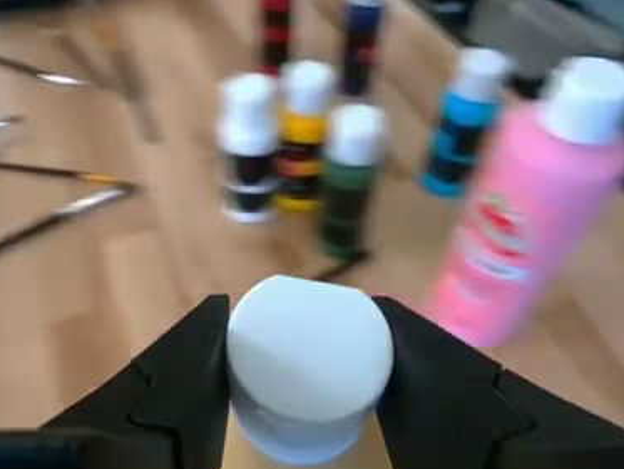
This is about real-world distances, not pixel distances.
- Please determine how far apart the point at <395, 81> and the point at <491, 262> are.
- 26.6 cm
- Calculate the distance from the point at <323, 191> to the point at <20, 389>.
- 20.0 cm
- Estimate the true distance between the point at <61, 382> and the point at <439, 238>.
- 25.0 cm
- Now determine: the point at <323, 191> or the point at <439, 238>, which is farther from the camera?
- the point at <439, 238>
